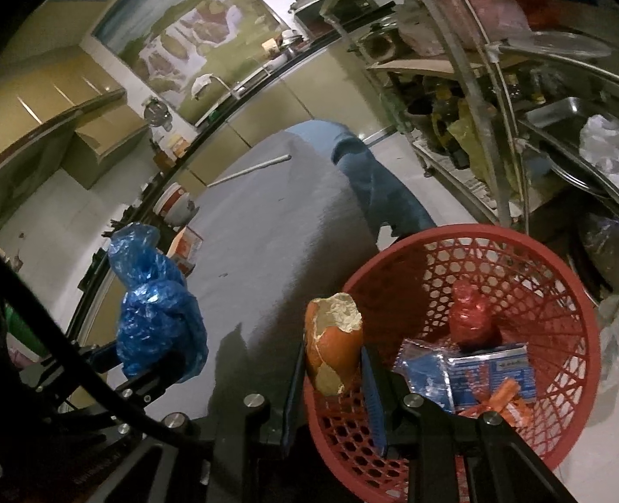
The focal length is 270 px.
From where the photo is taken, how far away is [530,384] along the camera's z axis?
15.7 cm

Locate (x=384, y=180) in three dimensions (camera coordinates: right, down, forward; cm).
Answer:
(10.4, -10.2, 35.9)

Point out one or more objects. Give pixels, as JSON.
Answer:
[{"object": "red mesh basket", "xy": [562, 304]}]

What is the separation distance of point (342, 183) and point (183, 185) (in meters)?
1.586

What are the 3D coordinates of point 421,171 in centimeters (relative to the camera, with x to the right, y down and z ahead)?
(53.6, -40.2, 117.8)

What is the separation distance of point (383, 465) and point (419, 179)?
1.217 meters

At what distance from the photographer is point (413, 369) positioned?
231 mm

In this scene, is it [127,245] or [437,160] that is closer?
[127,245]

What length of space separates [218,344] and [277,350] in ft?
0.233

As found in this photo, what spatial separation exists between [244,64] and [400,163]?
1465mm

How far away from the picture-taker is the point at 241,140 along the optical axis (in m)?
1.567

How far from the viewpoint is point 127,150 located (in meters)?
1.735

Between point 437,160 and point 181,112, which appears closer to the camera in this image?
point 437,160

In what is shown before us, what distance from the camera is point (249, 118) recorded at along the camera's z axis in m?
1.484

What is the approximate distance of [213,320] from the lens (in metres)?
0.284

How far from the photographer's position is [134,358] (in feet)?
0.443

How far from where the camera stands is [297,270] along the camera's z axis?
0.788 ft

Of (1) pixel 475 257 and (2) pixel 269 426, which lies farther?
(1) pixel 475 257
